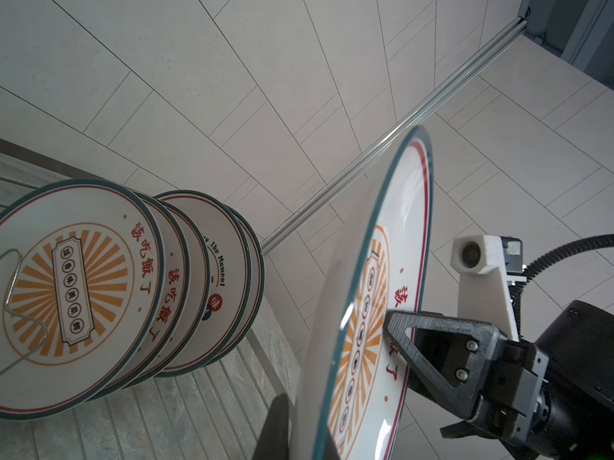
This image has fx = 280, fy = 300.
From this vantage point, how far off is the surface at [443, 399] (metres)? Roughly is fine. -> 0.19 m
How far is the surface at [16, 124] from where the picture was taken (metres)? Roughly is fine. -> 0.36 m
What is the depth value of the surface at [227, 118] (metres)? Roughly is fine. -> 0.54 m
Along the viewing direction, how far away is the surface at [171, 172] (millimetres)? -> 550 mm
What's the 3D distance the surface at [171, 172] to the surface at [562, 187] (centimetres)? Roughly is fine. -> 85 cm
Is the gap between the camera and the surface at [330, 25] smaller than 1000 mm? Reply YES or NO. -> YES
